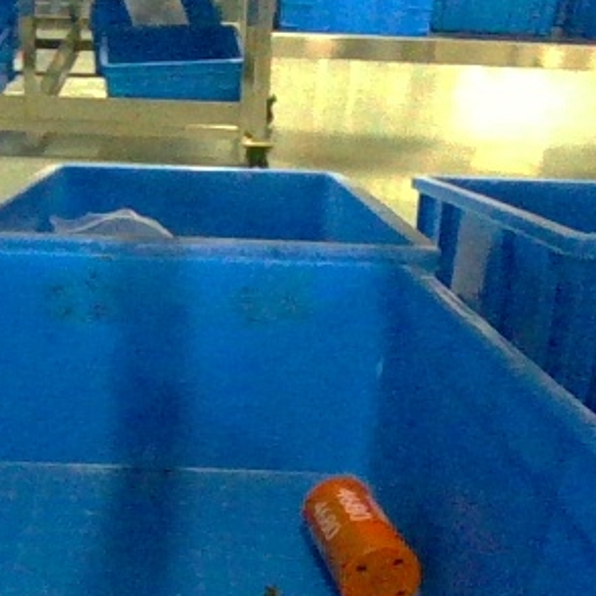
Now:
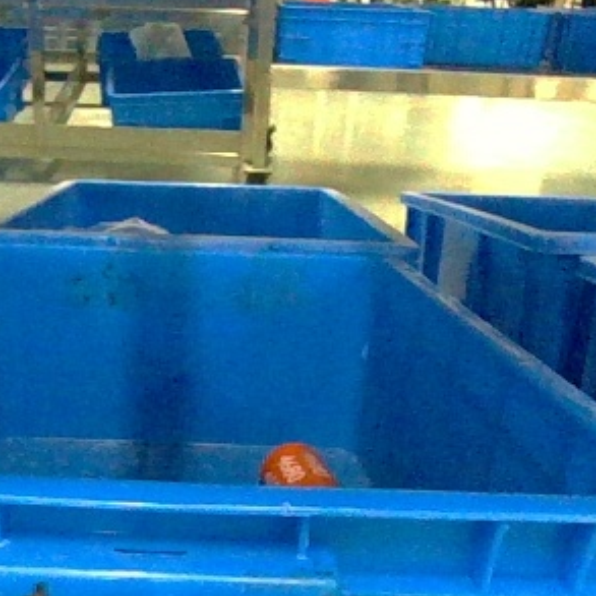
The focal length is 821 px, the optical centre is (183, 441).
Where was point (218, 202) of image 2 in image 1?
[216, 187]
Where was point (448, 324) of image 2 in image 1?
[483, 355]
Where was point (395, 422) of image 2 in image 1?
[415, 456]
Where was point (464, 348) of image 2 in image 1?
[505, 392]
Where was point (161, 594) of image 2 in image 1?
out of view
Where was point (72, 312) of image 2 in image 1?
[52, 325]
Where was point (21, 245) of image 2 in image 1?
out of view
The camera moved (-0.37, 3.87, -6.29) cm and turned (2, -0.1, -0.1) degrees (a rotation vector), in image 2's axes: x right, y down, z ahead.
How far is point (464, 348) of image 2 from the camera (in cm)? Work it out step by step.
Same point in image 1: (505, 392)
Lens distortion: small
Without the rotation = (505, 392) rotated by (-2, 0.1, 0.1) degrees = (506, 421)
Shift in y = 421 − 348 = 73 px
Pixels from centre = 421 − 441 = -20 px
Depth = (focal length × move down − pixels from centre × move ahead) ÷ shift = (821 × 3.87 − (-20) × (-6.29)) ÷ 73 = (3177.27 − 125.8) ÷ 73 = 3051.47 ÷ 73 = 41.8 cm
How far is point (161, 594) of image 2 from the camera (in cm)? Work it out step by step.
Same point in image 1: out of view, so can't triangulate
Depth ≈ 21.9 cm
